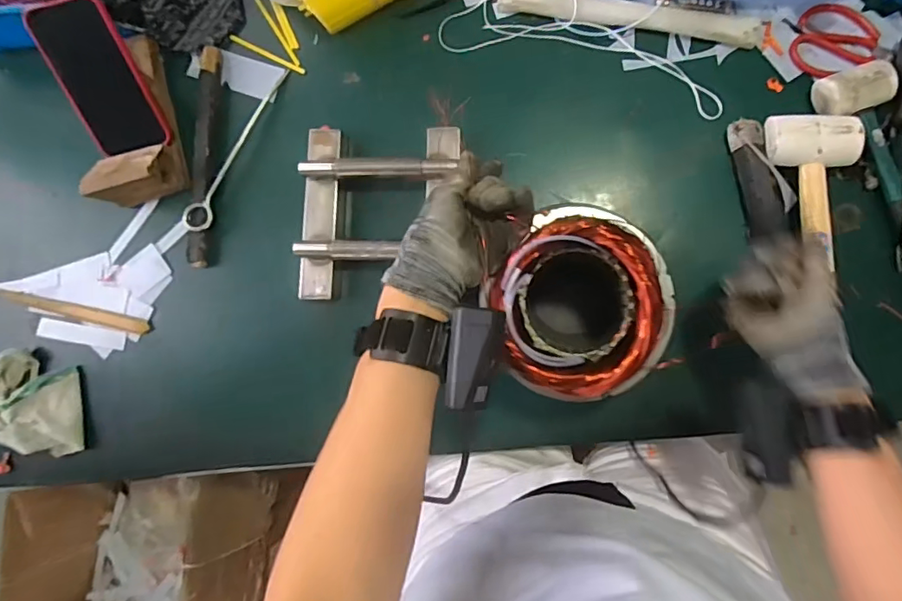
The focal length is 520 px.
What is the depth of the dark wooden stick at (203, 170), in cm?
61.9
